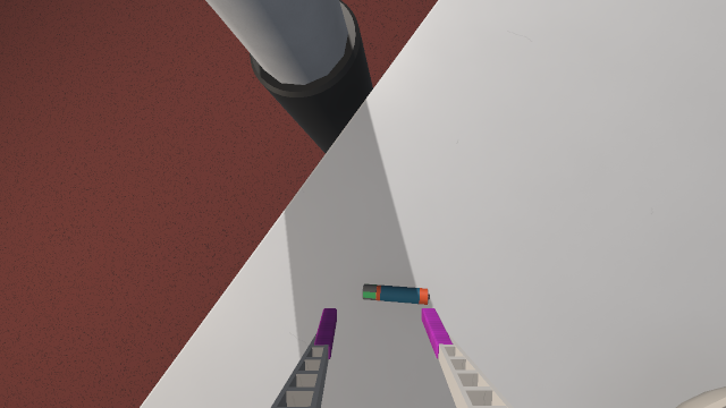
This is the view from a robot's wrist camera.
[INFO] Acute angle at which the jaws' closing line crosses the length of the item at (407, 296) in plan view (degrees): 3°
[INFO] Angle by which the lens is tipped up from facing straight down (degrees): 12°
